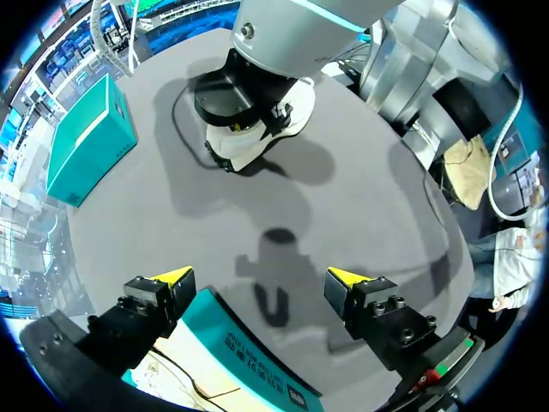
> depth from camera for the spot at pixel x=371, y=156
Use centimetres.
About 37.4 centimetres from the camera.
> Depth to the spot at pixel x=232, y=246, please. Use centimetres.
31.5 centimetres, roughly.
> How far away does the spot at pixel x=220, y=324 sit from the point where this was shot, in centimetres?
About 22.6 centimetres.
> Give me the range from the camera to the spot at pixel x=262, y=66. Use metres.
Around 0.131 metres.
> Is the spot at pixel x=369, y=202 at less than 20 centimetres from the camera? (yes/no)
No
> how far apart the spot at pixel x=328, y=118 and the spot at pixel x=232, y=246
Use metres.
It's about 0.370 metres.
